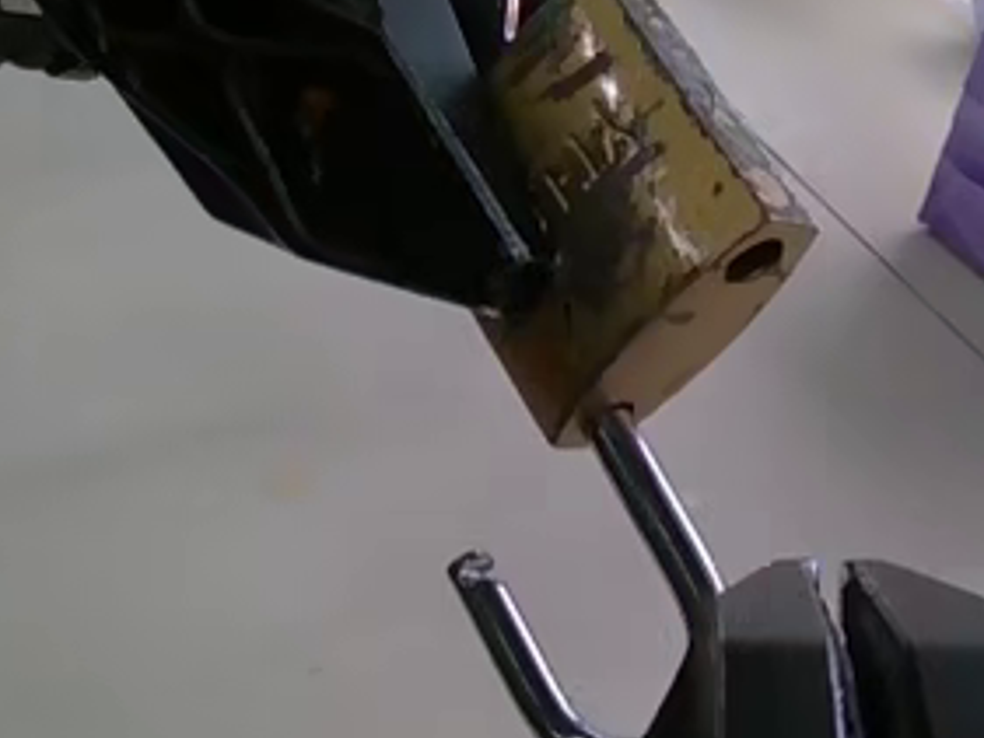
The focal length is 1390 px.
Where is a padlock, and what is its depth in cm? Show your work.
Pixel: (628, 204)
Endpoints: (490, 73), (710, 362)
Size in the image = sqrt((710 - 490)**2 + (362 - 73)**2) = 363 px
True size ~ 3.0 cm
Depth = focal length * true size / size in the image = 1390 * 3.0 / 363 = 11.5 cm
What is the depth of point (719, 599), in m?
0.08
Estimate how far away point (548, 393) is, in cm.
11.7
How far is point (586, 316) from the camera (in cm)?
11.4
